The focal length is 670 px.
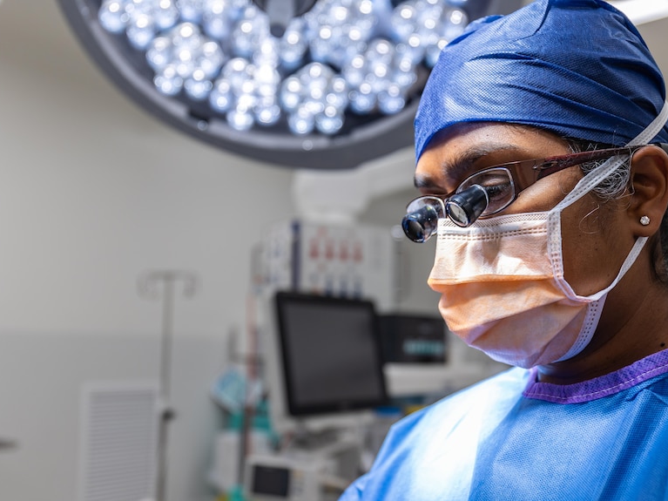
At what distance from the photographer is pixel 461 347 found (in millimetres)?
3474

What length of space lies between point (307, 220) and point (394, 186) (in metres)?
0.89

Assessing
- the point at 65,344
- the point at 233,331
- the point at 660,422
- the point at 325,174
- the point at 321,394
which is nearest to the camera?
the point at 660,422

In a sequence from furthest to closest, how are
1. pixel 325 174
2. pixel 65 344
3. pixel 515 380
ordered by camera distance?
pixel 65 344
pixel 325 174
pixel 515 380

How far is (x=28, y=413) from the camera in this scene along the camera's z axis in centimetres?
361

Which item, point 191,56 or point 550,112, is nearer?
point 550,112

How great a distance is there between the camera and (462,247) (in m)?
0.79

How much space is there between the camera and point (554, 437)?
77cm

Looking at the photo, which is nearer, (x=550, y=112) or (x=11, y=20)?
(x=550, y=112)

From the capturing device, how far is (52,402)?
371 cm

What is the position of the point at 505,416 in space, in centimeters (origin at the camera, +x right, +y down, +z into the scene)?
(23, 22, 88)

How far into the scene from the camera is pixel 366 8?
1.03 m

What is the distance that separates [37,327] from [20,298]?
19 centimetres

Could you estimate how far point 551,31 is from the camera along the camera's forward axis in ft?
2.48

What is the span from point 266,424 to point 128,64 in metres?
2.98

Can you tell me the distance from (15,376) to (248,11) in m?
3.16

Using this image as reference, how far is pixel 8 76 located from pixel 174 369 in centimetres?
198

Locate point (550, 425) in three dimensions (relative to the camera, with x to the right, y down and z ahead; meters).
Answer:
(0.26, 0.21, 0.78)

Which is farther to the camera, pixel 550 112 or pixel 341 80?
pixel 341 80

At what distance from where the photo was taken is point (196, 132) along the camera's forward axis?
3.62 ft

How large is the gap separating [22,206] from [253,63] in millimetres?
2996

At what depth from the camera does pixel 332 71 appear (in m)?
1.12

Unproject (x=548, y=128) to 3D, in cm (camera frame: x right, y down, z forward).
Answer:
(24, -14, 74)
